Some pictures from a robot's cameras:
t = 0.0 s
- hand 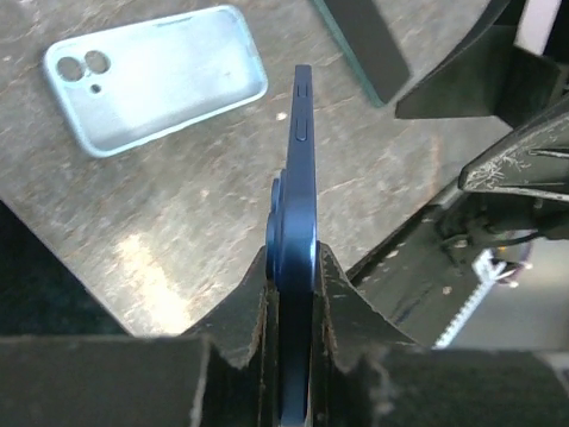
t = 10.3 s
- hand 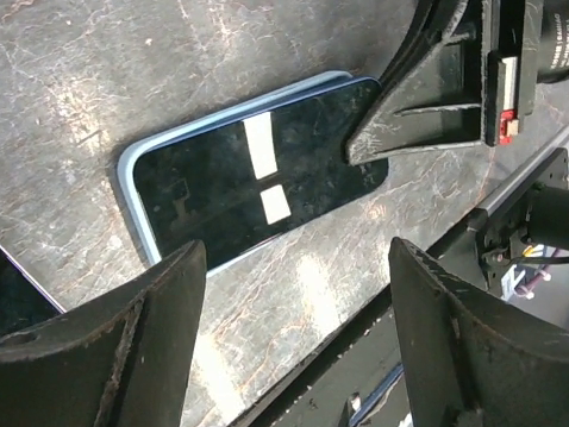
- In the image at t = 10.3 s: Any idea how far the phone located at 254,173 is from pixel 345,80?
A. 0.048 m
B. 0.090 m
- B. 0.090 m
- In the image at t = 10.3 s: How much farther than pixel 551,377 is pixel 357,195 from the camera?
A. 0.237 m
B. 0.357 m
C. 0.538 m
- A. 0.237 m
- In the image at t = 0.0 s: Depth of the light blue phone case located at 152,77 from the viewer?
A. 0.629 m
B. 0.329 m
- B. 0.329 m
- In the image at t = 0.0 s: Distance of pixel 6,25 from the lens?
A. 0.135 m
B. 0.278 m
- B. 0.278 m
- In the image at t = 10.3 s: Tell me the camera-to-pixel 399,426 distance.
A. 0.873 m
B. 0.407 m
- B. 0.407 m
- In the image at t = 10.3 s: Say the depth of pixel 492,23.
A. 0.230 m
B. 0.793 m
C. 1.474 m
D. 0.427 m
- A. 0.230 m
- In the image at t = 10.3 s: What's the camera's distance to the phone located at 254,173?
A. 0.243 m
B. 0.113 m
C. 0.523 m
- A. 0.243 m
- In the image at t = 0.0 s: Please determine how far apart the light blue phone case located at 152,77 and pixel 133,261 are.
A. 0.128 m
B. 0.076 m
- A. 0.128 m
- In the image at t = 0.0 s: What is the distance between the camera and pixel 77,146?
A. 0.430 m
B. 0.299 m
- B. 0.299 m
